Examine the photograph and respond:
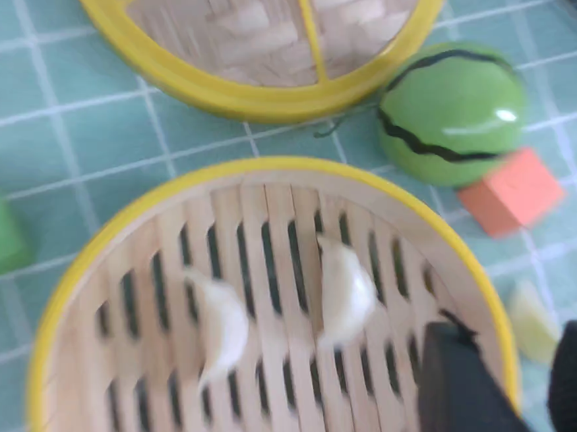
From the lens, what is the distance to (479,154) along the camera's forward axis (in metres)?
0.294

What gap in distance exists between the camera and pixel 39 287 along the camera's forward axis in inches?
11.82

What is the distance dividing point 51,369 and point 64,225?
8.6 centimetres

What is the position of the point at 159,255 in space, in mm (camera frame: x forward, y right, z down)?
(287, -62, 19)

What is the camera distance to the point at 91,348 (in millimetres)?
274

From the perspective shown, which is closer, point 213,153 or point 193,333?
point 193,333

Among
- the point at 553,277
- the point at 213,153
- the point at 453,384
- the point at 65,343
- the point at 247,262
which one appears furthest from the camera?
the point at 553,277

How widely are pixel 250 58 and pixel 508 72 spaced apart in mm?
129

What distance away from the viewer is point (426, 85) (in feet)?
0.950

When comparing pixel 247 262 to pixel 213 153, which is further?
pixel 213 153

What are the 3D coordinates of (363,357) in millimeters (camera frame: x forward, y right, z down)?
(308, 39, 74)

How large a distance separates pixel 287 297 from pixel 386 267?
0.054 meters

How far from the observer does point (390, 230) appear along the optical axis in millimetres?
304

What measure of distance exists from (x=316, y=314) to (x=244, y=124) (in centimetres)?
11.6

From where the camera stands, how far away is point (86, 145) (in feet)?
1.032

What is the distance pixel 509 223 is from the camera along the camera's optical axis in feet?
1.111

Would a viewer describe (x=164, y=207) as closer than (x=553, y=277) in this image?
Yes

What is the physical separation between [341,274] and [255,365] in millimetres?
61

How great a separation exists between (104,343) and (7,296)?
61 millimetres

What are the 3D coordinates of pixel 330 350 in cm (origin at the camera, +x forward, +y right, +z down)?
(30.0, 2.1, 6.8)

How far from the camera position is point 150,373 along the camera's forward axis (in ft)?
0.919

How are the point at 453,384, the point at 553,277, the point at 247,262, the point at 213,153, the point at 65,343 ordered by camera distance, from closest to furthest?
1. the point at 453,384
2. the point at 65,343
3. the point at 247,262
4. the point at 213,153
5. the point at 553,277

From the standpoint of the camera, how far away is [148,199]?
0.256m
